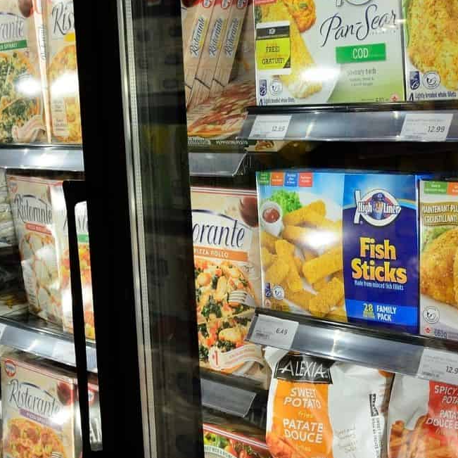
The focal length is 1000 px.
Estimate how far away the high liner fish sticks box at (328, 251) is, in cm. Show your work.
Opposite edges: (260, 251), (419, 251)
Real size ≈ 24.4 cm
Size in pixels = 419 − 260 = 159 px
Depth = focal length × real size / size in pixels = 1000 × 24.4 / 159 = 153.5 cm
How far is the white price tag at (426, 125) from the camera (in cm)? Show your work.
Opposite edges: (401, 125), (450, 127)
Real size ≈ 6.4 cm
Size in pixels = √((450 − 401)² + (127 − 125)²) = 49 px
Depth = focal length × real size / size in pixels = 1000 × 6.4 / 49 = 130.6 cm
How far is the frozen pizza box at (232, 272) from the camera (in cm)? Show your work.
Opposite edges: (223, 189), (232, 374)
Real size ≈ 32.7 cm
Size in pixels = √((232 − 223)² + (374 − 189)²) = 185 px
Depth = focal length × real size / size in pixels = 1000 × 32.7 / 185 = 176.8 cm
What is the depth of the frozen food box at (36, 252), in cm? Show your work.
Opposite edges: (34, 176), (55, 326)
Real size ≈ 32.5 cm
Size in pixels = √((55 − 34)² + (326 − 176)²) = 151 px
Depth = focal length × real size / size in pixels = 1000 × 32.5 / 151 = 215.2 cm
